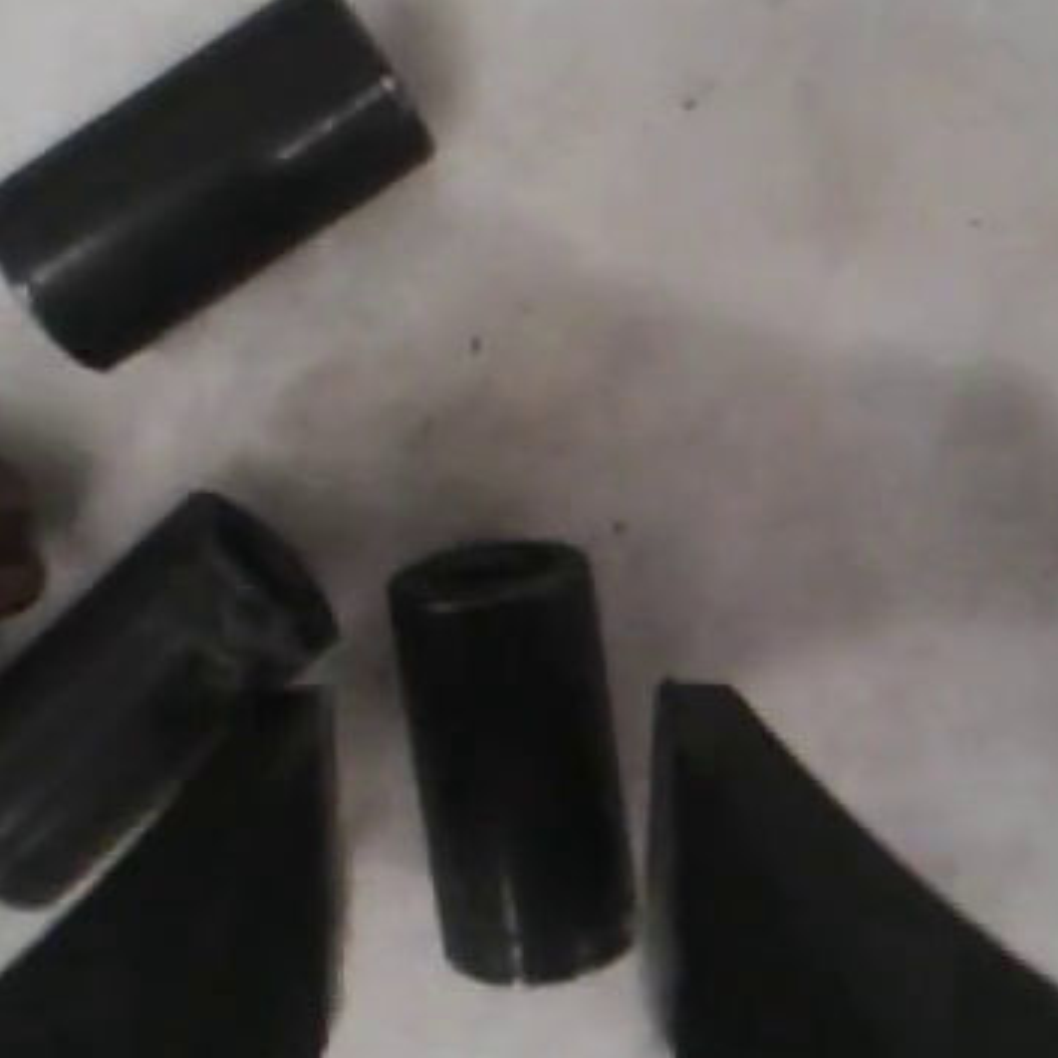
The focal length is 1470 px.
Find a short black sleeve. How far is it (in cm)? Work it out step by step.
Position in the image: (512, 757)
Opposite edges: (483, 541), (546, 981)
Size in the image = √((546 − 483)² + (981 − 541)²) = 444 px
Physical size ≈ 3.7 cm
Distance = focal length × physical size ÷ size in the image = 1470 × 3.7 ÷ 444 = 12.2 cm
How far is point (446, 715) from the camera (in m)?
0.12
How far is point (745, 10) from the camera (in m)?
0.13
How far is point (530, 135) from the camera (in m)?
0.13
